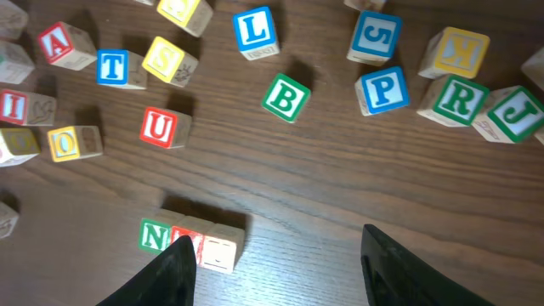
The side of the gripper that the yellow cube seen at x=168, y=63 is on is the left.
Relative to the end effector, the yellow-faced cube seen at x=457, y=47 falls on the right.
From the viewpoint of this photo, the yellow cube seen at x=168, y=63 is 23.3 cm away.
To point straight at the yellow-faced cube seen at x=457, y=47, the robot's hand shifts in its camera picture up.
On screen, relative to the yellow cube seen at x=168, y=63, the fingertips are lower.
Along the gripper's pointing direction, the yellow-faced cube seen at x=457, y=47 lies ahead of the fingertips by 13.9 cm.
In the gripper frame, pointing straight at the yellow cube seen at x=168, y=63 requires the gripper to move up.
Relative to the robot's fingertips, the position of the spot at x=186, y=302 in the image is lower.
